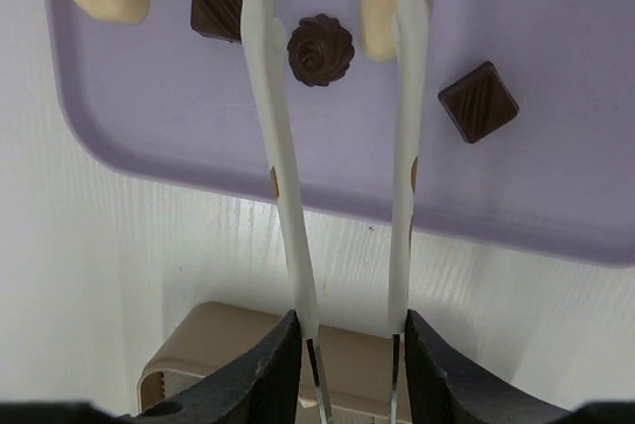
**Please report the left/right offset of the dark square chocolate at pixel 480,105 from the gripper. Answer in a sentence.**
The lateral offset of the dark square chocolate at pixel 480,105 from the gripper fingertips is 55 millimeters to the right.

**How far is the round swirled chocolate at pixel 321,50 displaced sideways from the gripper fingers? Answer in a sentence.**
Lining my fingers up with the round swirled chocolate at pixel 321,50 takes a sideways move of 12 millimeters to the left.

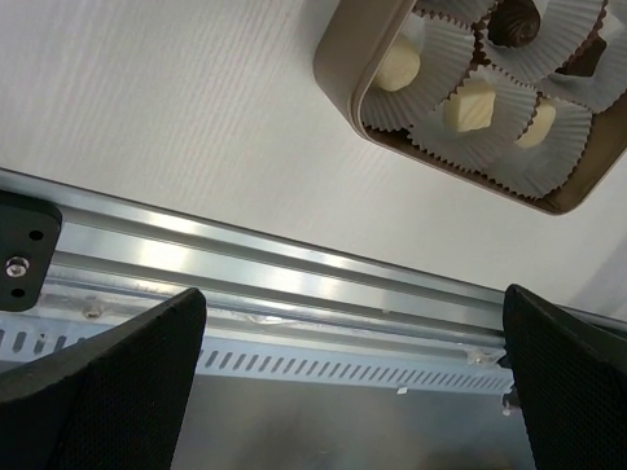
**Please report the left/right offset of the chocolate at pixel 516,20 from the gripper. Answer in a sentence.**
The lateral offset of the chocolate at pixel 516,20 from the gripper fingertips is 90 millimeters to the right.

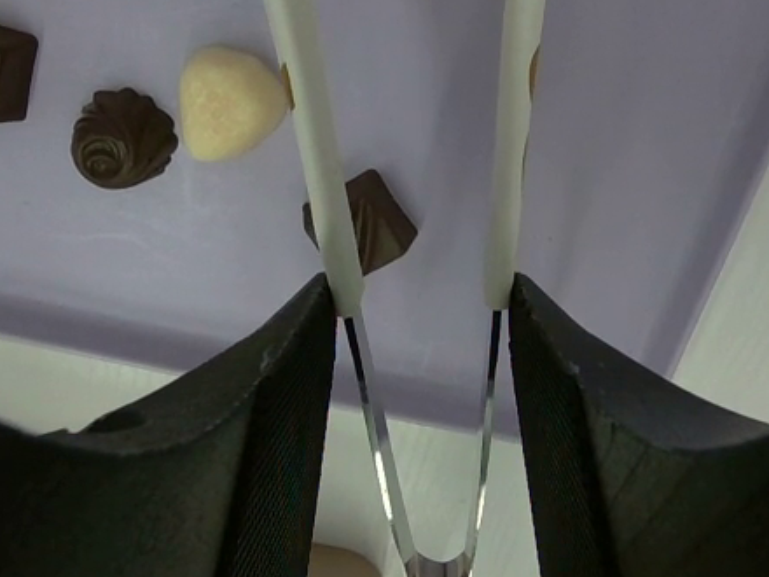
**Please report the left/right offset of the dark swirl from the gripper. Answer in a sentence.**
The lateral offset of the dark swirl from the gripper fingertips is 83 millimeters to the left.

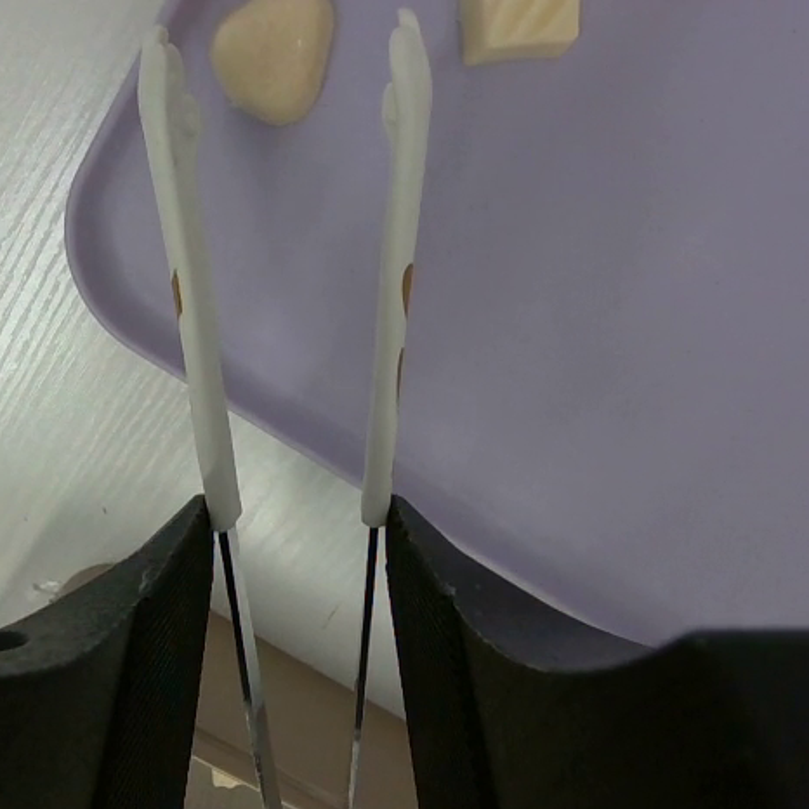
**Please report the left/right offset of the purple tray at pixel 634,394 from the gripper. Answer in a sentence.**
The lateral offset of the purple tray from the gripper fingertips is 103 millimeters to the right.

